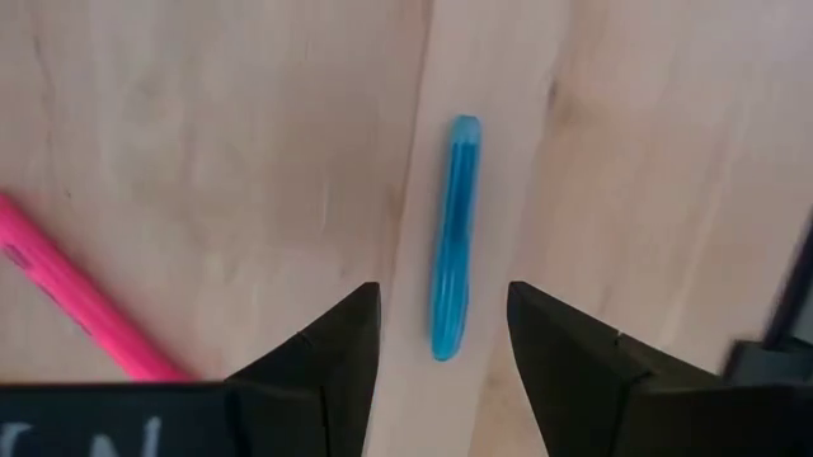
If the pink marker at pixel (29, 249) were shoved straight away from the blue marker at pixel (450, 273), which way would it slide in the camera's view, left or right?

left

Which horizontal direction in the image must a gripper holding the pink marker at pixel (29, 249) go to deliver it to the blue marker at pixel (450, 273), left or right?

right

